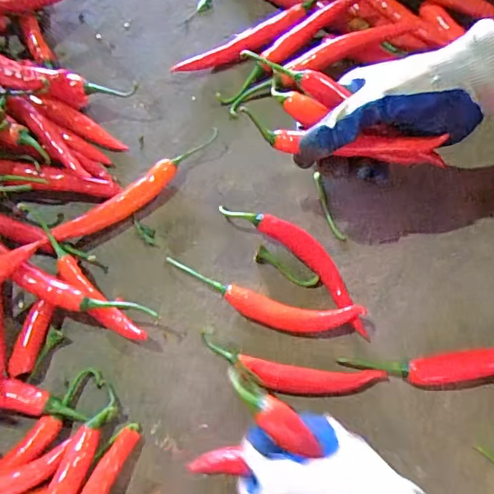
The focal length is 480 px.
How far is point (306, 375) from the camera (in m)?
0.355
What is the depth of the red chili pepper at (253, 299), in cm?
38.3
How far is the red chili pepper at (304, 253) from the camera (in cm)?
39.6
